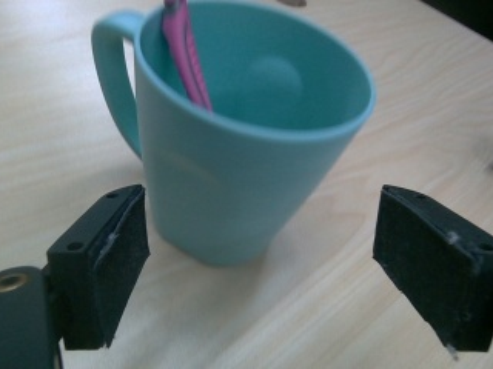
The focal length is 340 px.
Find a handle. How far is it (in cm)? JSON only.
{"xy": [117, 26], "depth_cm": 13.2}
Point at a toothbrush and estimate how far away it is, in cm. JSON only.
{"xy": [176, 25], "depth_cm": 12.3}
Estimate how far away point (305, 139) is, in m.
0.099
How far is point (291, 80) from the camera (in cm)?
16.1
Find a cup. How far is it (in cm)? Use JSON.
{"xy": [238, 160], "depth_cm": 10.6}
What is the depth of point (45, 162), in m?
0.195
